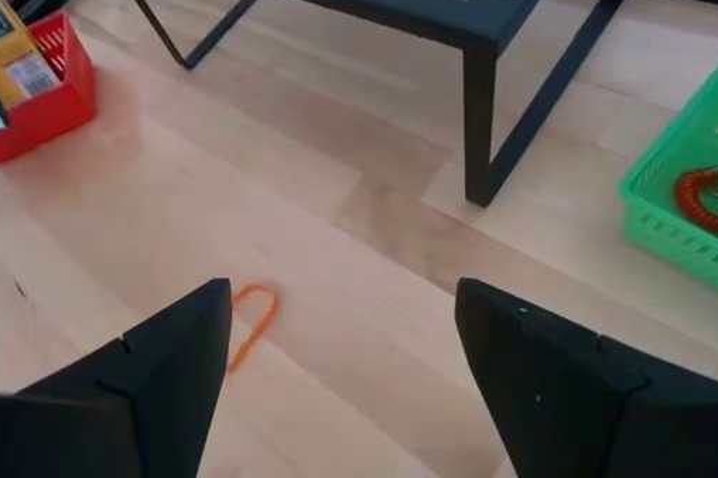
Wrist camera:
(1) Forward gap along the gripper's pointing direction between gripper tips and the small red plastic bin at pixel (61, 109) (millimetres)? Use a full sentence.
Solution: The approach depth from the fingertips to the small red plastic bin at pixel (61, 109) is about 361 mm.
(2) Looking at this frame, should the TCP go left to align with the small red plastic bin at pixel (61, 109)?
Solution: Yep
